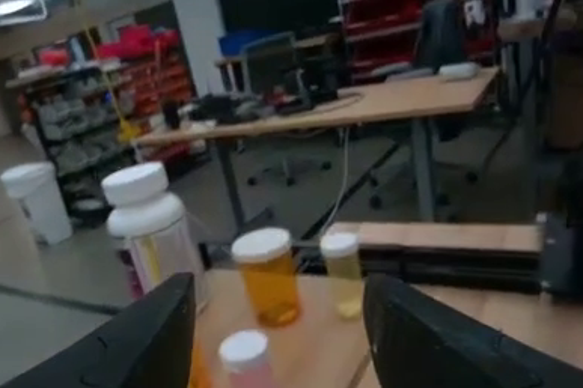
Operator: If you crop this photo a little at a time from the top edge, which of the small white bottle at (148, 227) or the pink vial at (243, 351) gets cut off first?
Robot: the small white bottle
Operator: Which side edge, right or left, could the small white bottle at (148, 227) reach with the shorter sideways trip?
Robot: left
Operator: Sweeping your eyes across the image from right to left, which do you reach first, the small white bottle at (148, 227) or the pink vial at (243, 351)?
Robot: the pink vial
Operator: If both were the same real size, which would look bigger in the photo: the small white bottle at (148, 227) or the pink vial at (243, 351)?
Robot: the pink vial
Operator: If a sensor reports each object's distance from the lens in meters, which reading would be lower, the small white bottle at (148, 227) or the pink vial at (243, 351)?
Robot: the pink vial
